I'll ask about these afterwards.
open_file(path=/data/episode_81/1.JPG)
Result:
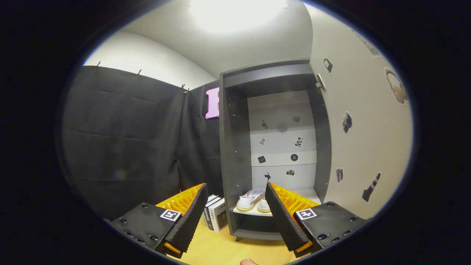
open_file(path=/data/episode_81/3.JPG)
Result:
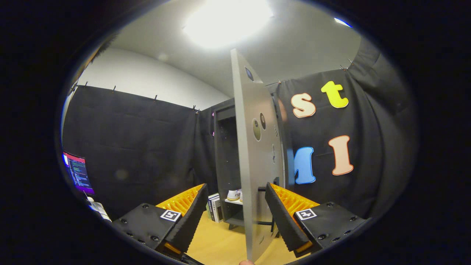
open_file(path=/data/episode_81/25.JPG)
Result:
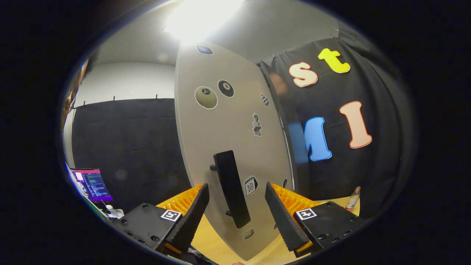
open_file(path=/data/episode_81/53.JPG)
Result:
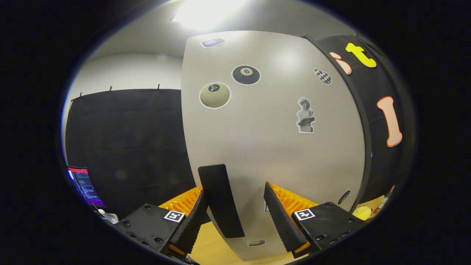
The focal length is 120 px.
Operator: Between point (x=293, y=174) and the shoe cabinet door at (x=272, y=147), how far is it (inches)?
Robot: About 2.1 in.
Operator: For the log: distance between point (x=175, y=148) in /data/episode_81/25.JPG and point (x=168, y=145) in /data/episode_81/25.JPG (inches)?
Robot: About 3.0 in.
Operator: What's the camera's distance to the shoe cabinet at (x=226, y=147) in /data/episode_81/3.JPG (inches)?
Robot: Approximately 27.1 in.
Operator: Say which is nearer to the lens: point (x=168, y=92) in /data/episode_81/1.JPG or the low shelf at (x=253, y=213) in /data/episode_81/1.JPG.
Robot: Going with the low shelf at (x=253, y=213) in /data/episode_81/1.JPG.
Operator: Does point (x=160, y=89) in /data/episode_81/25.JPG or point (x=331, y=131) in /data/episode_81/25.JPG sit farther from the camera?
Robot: Farther: point (x=160, y=89) in /data/episode_81/25.JPG
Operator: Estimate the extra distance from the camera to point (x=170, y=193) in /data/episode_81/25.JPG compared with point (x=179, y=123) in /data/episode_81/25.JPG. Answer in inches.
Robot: 27.7 in behind.
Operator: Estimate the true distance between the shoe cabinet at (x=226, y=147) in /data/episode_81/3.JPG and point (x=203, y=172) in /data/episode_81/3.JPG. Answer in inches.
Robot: About 21.9 in apart.
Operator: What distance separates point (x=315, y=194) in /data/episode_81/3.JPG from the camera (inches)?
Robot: Estimated at 25.0 in.
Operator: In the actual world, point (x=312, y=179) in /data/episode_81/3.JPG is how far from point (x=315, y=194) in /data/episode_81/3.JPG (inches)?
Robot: Best guess: 5.4 in.
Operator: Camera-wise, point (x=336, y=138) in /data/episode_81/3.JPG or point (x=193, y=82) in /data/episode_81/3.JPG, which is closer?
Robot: Going with point (x=336, y=138) in /data/episode_81/3.JPG.
